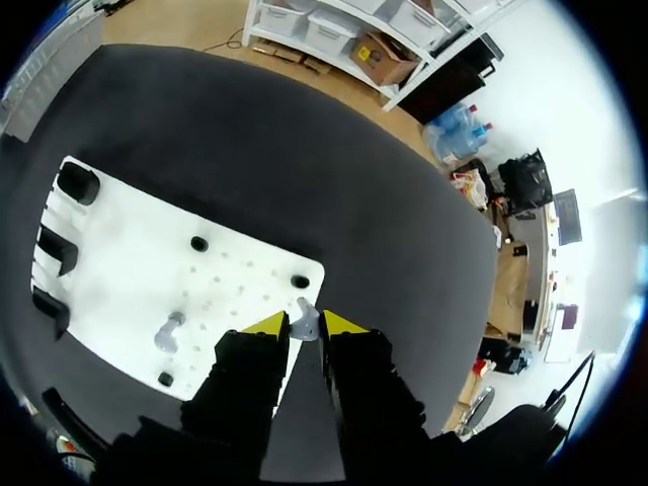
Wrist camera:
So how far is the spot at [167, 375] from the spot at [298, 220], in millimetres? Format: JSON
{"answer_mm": 176}
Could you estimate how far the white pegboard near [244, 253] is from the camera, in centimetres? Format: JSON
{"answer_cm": 15.5}
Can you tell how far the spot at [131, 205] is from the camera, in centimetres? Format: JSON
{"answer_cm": 12.5}
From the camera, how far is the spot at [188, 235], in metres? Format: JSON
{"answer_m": 0.142}
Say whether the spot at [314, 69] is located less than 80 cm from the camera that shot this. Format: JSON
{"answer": false}
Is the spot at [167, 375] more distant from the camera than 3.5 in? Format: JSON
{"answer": true}
